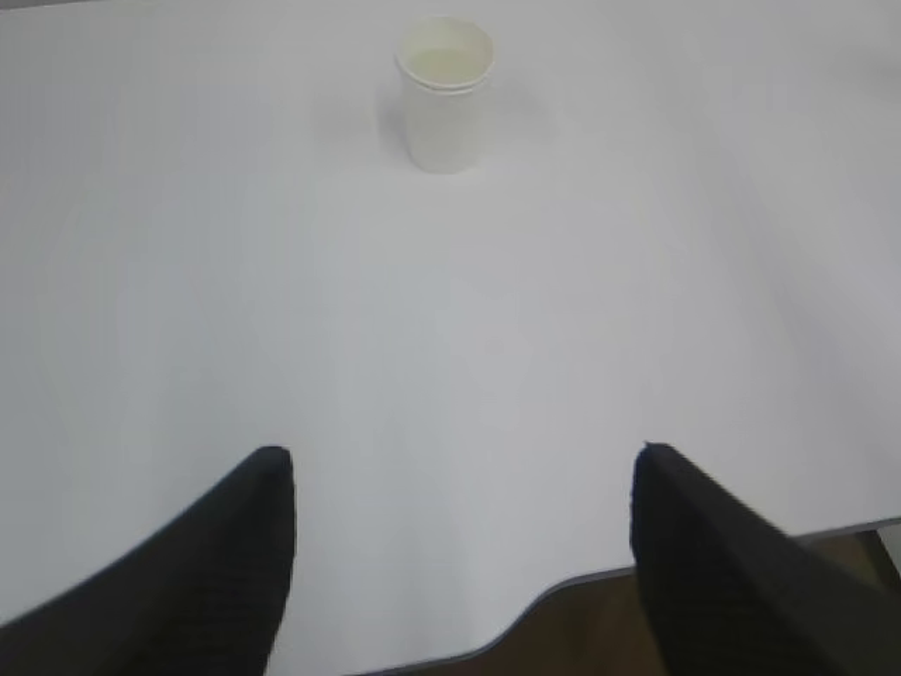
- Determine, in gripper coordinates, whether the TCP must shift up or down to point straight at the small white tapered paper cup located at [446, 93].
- up
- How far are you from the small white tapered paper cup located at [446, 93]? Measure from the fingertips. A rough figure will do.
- 35 cm
